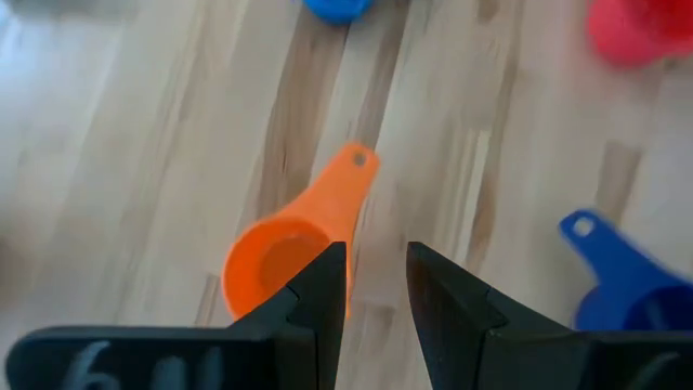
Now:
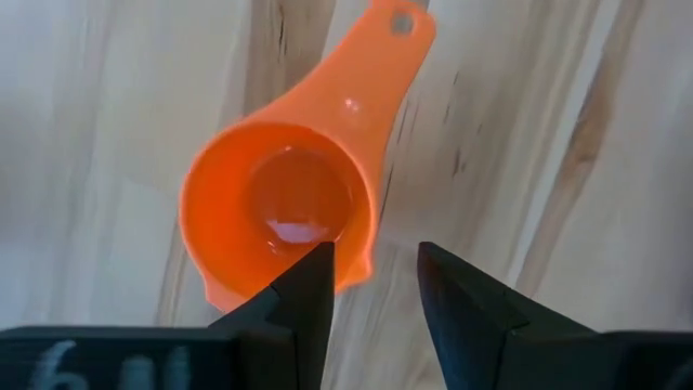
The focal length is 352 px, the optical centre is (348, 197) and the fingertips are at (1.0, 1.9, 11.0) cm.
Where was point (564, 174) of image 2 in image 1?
[472, 247]
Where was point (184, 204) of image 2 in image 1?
[226, 270]
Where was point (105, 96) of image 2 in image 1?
[161, 204]
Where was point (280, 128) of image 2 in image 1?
[288, 226]
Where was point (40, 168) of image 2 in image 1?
[106, 253]
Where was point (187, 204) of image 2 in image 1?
[228, 270]
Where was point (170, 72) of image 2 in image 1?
[208, 189]
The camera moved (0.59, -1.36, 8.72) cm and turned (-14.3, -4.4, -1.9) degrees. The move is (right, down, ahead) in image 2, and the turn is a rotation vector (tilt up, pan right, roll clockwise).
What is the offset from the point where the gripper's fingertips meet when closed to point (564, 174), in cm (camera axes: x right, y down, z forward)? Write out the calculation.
Match in image 1: (472, 247)
Lens distortion: small
With the camera's turn undone = (472, 247) rotated by (14.3, 4.4, 1.9) degrees = (502, 163)
Disparity in x = 502 − 564 = -62 px
Pixels from centre = 502 − 348 = 154 px
Depth = (focal length × move right − pixels from centre × move ahead) ÷ disparity = (352 × 0.59 − 154 × 8.72) ÷ (-62) = (207.68 − 1342.88) ÷ (-62) = -1135.2 ÷ (-62) = 18.3 cm
Right of the camera = (x − centre x) × depth ÷ focal length = (564 − 348) × 18.3 ÷ 352 = 11.2 cm
Down from the camera = (y − centre y) × depth ÷ focal length = (174 − 197) × 18.3 ÷ 352 = -1.2 cm
From the fingertips = (right, down, depth) − fingertips = (11.2, -1.2, 18.3) − (1.0, 1.9, 11.0) = (10.2, -3.1, 7.3) cm
Between the fingers? no
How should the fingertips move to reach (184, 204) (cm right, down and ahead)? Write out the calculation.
Match in image 1: (226, 270)
Lens distortion: small
With the camera's turn undone = (226, 270) rotated by (14.3, 4.4, 1.9) degrees = (257, 177)
Disparity in x = 257 − 184 = 73 px
Pixels from centre = 257 − 348 = -91 px
Depth = (focal length × move right − pixels from centre × move ahead) ÷ disparity = (352 × 0.59 − (-91) × 8.72) ÷ 73 = (207.68 − (-793.52)) ÷ 73 = 1001.2 ÷ 73 = 13.7 cm
Right of the camera = (x − centre x) × depth ÷ focal length = (184 − 348) × 13.7 ÷ 352 = -6.4 cm
Down from the camera = (y − centre y) × depth ÷ focal length = (204 − 197) × 13.7 ÷ 352 = 0.3 cm
From the fingertips = (right, down, depth) − fingertips = (-6.4, 0.3, 13.7) − (1.0, 1.9, 11.0) = (-7.4, -1.6, 2.7) cm
Between the fingers? no
